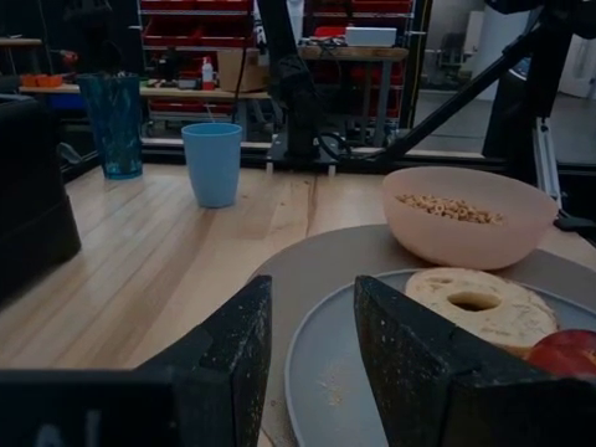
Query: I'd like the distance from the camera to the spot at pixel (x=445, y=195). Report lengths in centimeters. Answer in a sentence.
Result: In this image, the depth of the spot at pixel (x=445, y=195) is roughly 49.5 centimeters.
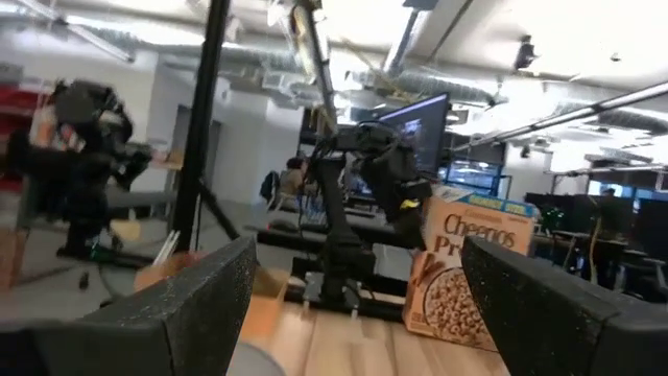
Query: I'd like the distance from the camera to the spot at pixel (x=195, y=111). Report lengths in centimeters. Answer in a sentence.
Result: In this image, the depth of the spot at pixel (x=195, y=111) is roughly 74.8 centimeters.
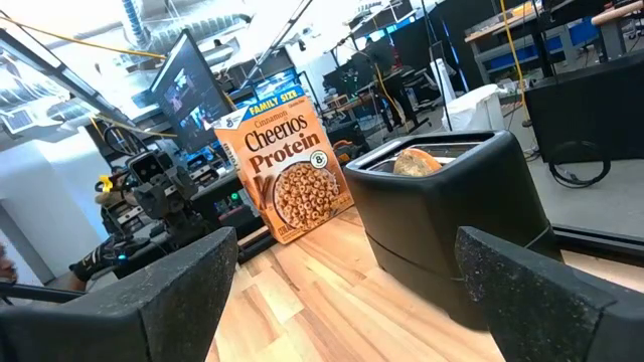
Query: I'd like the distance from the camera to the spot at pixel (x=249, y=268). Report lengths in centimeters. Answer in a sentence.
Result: In this image, the depth of the spot at pixel (x=249, y=268) is roughly 70.2 centimeters.
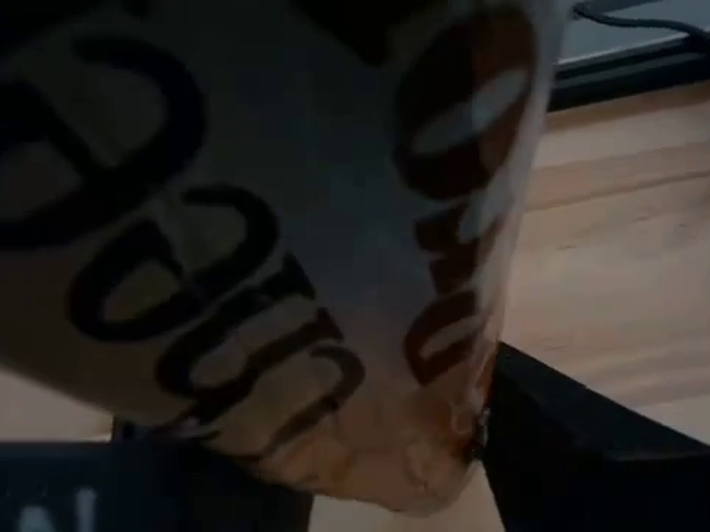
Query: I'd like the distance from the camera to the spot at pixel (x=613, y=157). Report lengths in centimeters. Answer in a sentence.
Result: In this image, the depth of the spot at pixel (x=613, y=157) is roughly 27.2 centimeters.
